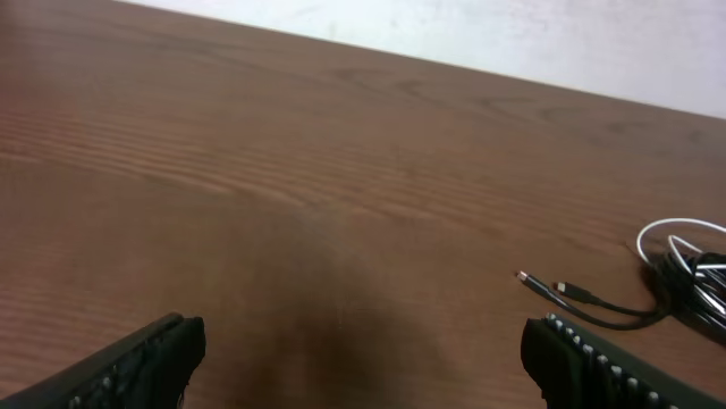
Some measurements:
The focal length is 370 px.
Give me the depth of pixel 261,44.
About 506 mm from the camera.
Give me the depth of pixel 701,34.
About 525 mm from the camera.
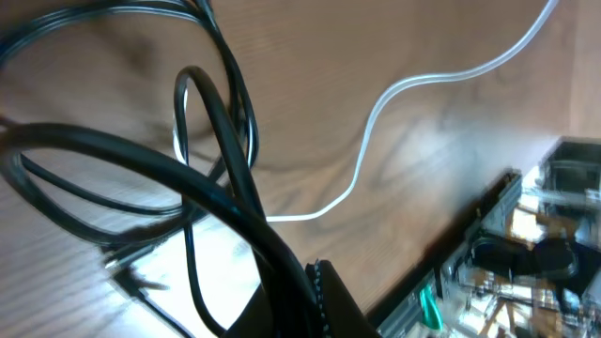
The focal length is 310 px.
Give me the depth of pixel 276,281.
About 70 mm from the camera.
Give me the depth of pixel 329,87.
About 280 mm from the camera.
